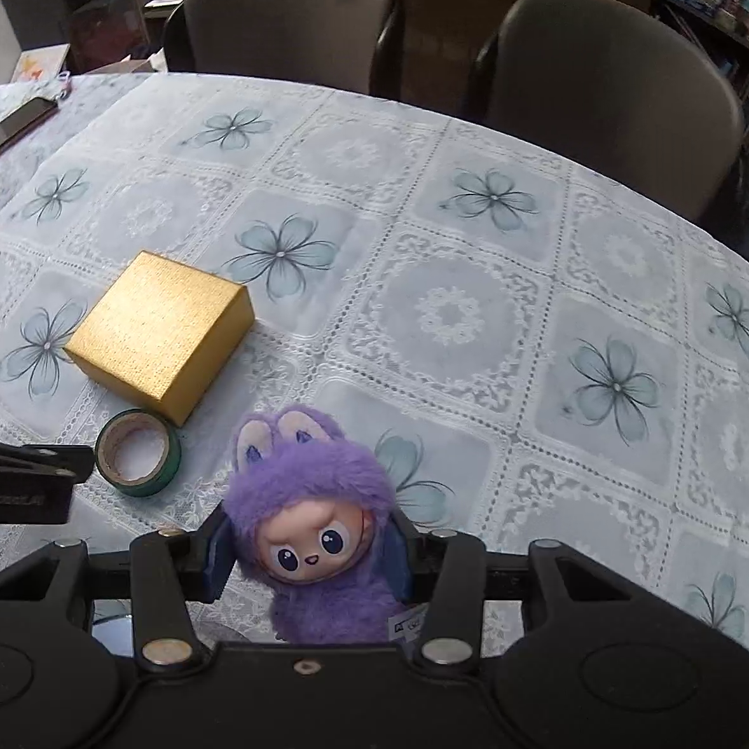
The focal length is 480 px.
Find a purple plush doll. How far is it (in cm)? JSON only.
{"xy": [309, 498], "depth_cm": 11.7}
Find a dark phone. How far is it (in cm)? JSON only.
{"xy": [34, 111], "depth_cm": 44.9}
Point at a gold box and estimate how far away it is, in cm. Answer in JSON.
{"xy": [164, 329], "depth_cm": 25.8}
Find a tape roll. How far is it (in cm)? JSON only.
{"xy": [137, 447], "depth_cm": 26.7}
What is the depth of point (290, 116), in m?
0.397
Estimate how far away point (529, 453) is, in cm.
25.4
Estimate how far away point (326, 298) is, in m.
0.304
